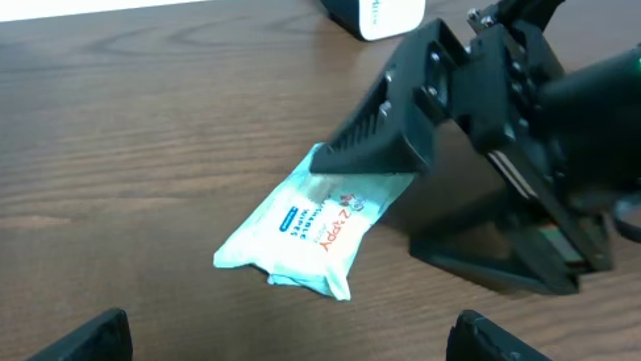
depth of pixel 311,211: 25.4 centimetres
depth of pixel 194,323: 22.6 centimetres
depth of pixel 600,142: 15.3 centimetres
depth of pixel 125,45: 44.5 centimetres
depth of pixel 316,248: 24.1 centimetres
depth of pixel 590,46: 49.4 centimetres
